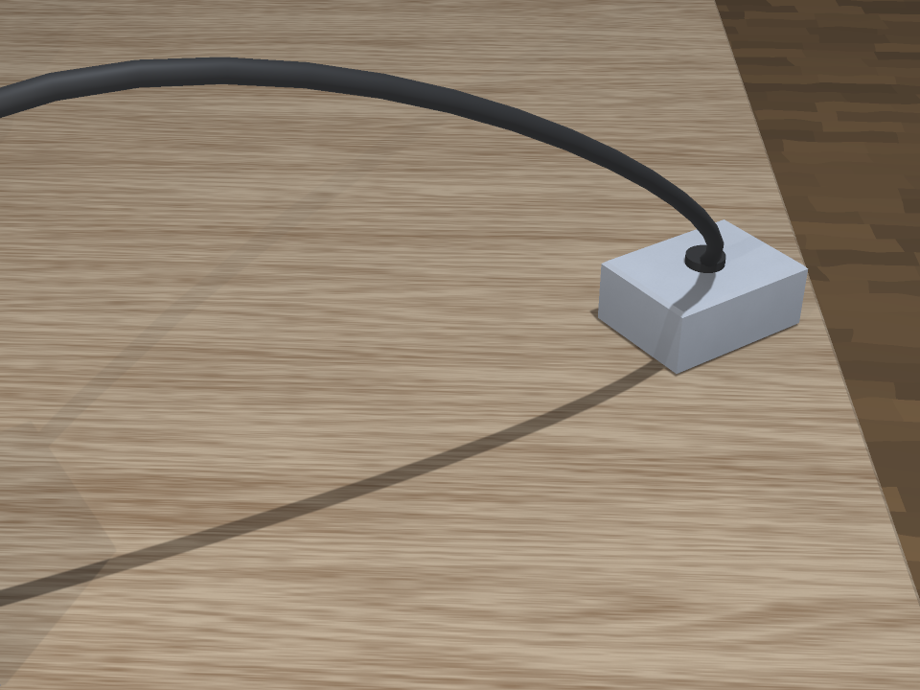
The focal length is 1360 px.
Please tell me the depth of pixel (669,308) as seen from the camera. In cm, please.
Answer: I'd estimate 68.1 cm.
What's nearer the camera in this picture, pixel (545,9) or pixel (758,333)?
Answer: It looks like pixel (758,333) is nearer.
Report the depth value at pixel (261,30). In cm, please.
Answer: Around 110.3 cm.
At what distance from the camera does pixel (616,286) appear in cm?
Answer: Somewhere near 71.3 cm.
